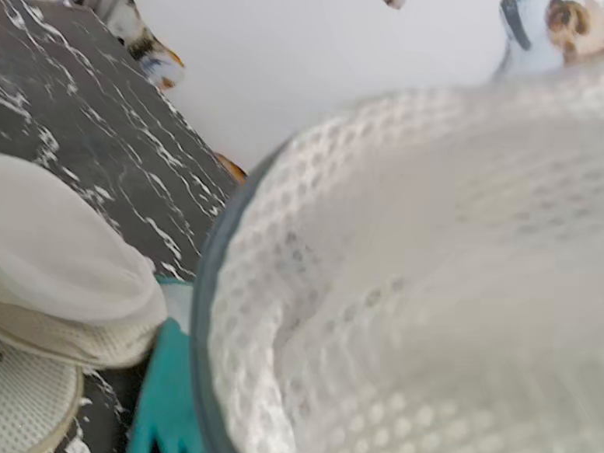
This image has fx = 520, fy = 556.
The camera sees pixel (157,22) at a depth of 0.786 m.
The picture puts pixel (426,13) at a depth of 0.658 m.
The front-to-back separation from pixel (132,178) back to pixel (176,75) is 0.232 m.
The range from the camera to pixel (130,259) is 0.435 m.
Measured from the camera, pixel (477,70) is 0.651 m away.
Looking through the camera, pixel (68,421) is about 0.326 m away.
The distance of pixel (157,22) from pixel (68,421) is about 0.617 m.
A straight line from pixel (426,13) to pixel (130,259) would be 0.455 m long.
